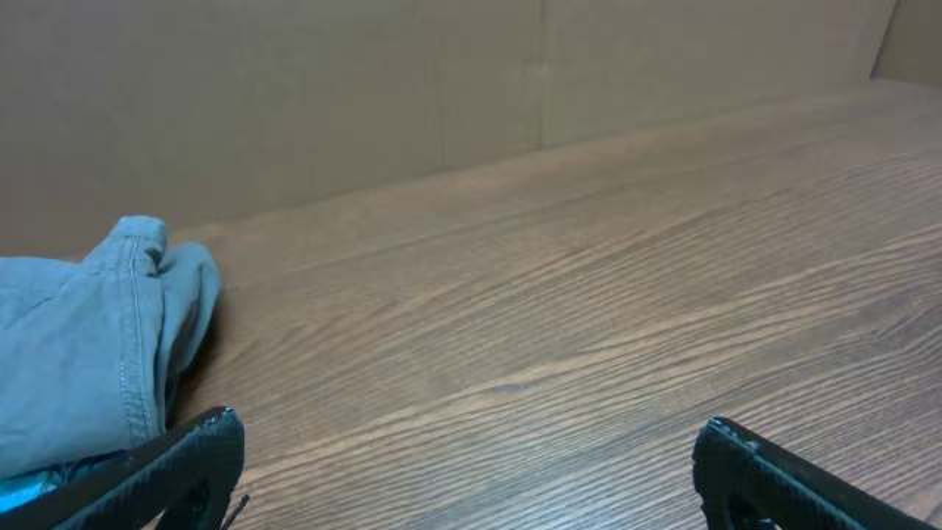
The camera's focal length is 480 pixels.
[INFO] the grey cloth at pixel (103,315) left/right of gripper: left
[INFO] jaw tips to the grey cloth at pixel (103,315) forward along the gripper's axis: 16.3 cm
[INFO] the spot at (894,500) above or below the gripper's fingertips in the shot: below
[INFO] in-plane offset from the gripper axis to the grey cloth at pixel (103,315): left 21.4 cm, then down 7.5 cm
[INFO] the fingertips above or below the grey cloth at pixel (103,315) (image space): below
